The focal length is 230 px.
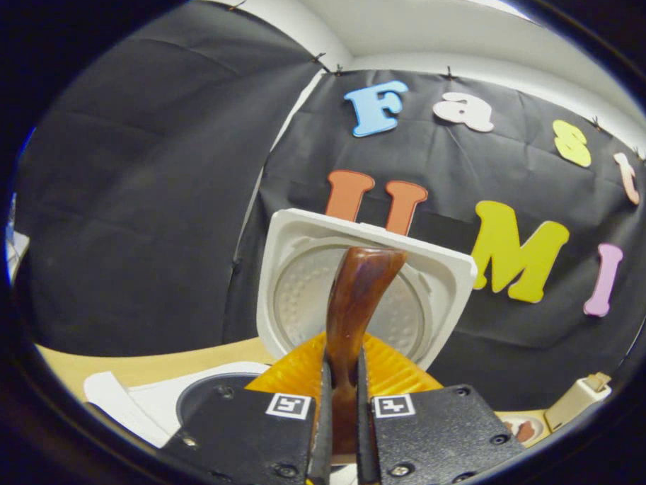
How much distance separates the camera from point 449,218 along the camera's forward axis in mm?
616

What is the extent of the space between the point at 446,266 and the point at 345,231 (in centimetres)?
11.0

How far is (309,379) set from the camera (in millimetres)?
85

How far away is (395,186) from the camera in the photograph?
690mm

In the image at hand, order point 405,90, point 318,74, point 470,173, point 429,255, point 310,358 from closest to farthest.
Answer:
point 310,358, point 429,255, point 470,173, point 405,90, point 318,74

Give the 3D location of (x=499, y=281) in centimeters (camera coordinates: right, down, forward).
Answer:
(55.3, 14.0, 54.6)

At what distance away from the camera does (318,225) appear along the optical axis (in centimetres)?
25.5

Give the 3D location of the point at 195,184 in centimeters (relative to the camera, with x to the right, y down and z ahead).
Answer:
(-45.0, -22.9, 68.3)

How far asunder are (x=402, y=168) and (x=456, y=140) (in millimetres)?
244

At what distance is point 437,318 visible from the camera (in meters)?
0.20

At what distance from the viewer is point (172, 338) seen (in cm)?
72.7

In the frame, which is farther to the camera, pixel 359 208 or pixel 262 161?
pixel 262 161

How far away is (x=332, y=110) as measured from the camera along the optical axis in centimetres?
83.0

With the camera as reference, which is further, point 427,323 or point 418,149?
point 418,149

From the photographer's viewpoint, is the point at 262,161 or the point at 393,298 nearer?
the point at 393,298

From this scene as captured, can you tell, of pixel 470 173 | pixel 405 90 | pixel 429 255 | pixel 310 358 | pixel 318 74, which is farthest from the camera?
pixel 318 74

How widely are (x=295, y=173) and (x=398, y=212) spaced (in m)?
0.43

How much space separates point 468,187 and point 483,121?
13.75 inches

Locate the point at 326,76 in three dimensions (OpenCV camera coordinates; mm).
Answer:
(-4, -927, 832)

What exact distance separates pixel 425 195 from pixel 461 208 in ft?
0.41

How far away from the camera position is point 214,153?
0.68m

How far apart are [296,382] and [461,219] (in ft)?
2.27

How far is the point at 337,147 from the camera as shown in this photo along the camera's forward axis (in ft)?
2.65
